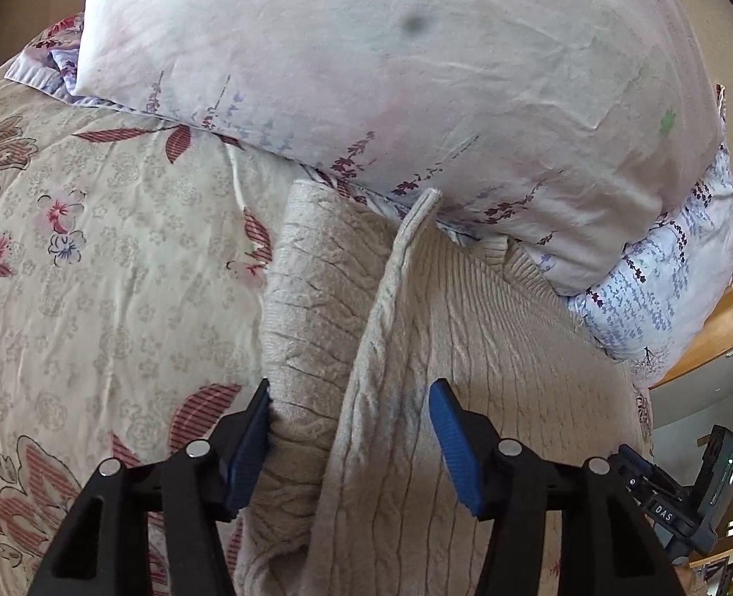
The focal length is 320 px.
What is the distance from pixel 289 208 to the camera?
0.449ft

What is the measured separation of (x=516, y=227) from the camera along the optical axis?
0.205m

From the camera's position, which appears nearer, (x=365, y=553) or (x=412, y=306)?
(x=365, y=553)

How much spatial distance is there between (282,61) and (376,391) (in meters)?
0.142

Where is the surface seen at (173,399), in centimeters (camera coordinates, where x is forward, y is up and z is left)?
(9.6, -3.6, 6.9)

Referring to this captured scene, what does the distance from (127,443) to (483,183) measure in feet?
0.676

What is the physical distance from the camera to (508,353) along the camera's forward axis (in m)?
0.177

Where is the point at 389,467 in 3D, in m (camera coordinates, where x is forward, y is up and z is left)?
(0.106, -0.062, -0.009)

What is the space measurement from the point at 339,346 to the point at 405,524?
75 mm

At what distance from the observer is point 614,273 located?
11.84 inches

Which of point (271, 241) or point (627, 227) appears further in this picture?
point (627, 227)

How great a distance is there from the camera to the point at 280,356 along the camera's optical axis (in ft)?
0.362

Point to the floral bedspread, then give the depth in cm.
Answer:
(87,282), 9.2 cm

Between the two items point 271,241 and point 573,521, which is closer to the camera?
point 573,521

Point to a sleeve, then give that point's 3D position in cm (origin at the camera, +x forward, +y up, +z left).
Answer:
(307, 312), at (12.0, -0.5, 2.2)

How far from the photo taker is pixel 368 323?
129 millimetres

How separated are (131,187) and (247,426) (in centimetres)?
12.3

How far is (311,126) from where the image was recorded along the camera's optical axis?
13.8 cm

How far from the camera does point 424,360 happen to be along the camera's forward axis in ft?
0.452
